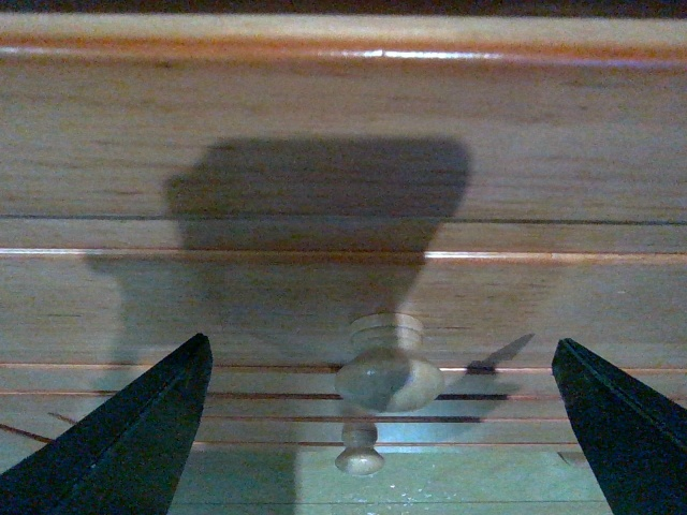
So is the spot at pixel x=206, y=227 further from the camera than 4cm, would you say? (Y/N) Y
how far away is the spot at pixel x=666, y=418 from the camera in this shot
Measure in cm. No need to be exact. About 7cm
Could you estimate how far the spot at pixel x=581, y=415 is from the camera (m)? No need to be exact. About 0.09m
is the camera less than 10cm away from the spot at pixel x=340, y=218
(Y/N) Y
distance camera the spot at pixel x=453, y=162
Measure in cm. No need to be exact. About 6cm
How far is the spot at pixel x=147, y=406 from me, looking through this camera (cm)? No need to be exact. About 7cm
